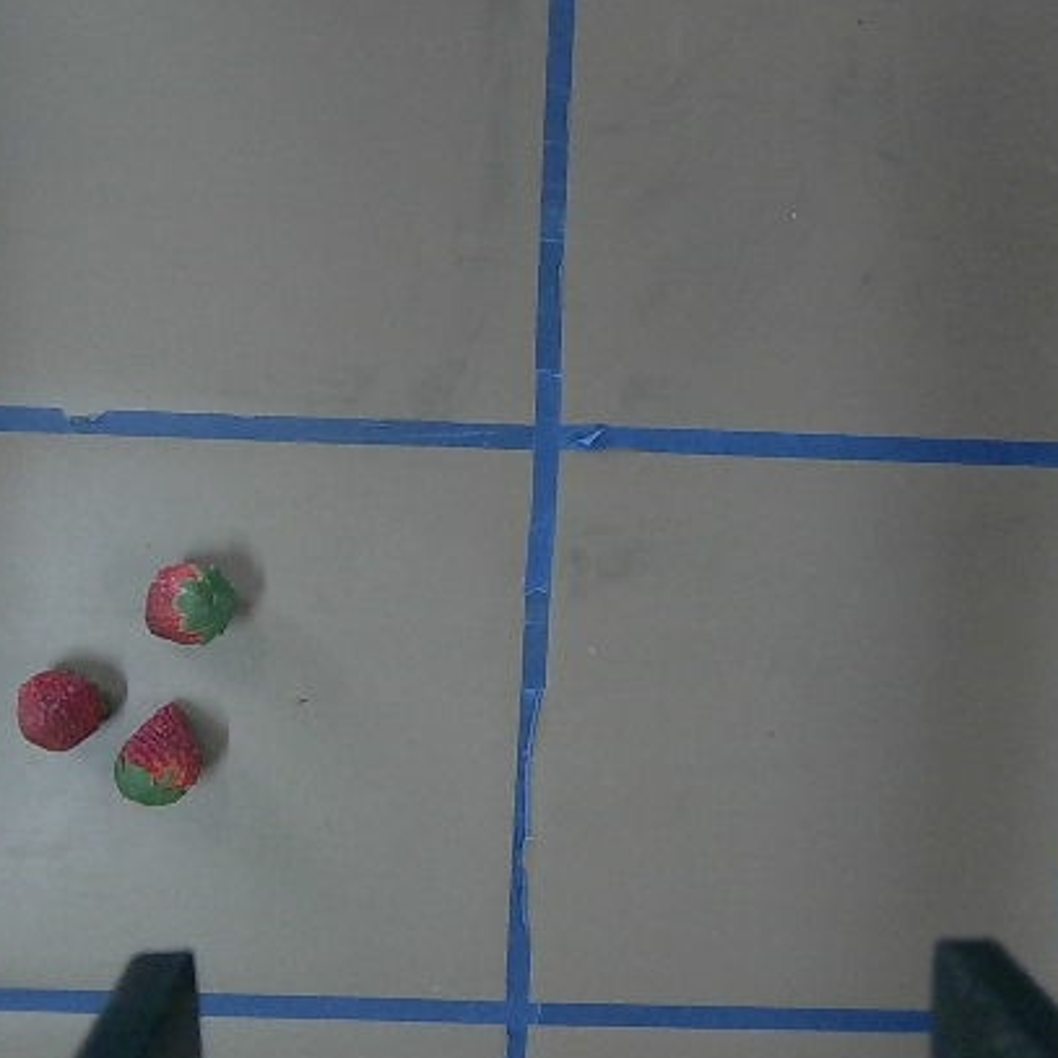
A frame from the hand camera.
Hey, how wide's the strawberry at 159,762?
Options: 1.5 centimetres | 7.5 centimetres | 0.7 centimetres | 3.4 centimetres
3.4 centimetres
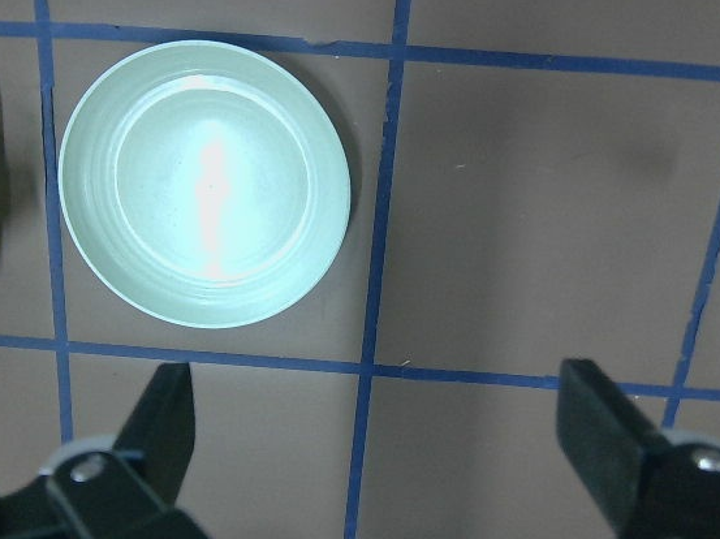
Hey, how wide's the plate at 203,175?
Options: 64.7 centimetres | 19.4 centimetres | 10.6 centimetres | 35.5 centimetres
19.4 centimetres
